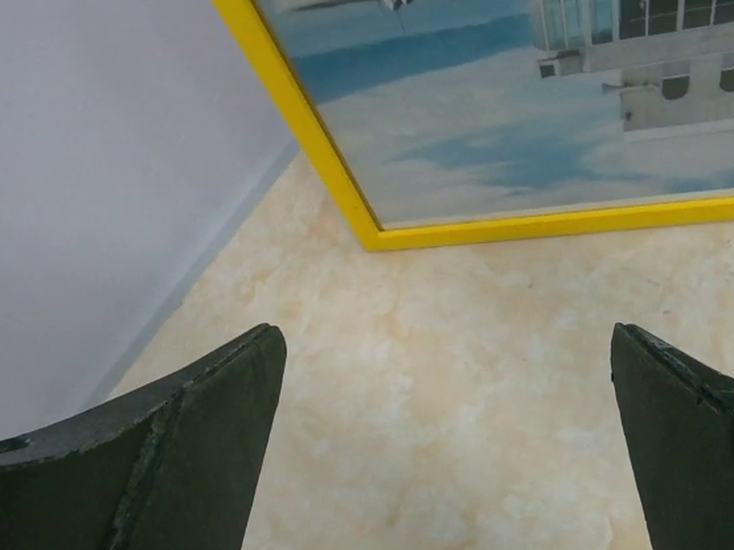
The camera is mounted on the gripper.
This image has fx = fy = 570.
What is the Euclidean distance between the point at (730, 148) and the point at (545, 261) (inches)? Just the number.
6.5
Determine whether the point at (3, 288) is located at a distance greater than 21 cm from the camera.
Yes
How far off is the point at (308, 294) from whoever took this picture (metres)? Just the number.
0.550
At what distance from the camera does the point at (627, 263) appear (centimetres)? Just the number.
44.1
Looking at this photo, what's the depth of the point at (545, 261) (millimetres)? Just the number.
469
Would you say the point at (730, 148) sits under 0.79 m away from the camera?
Yes
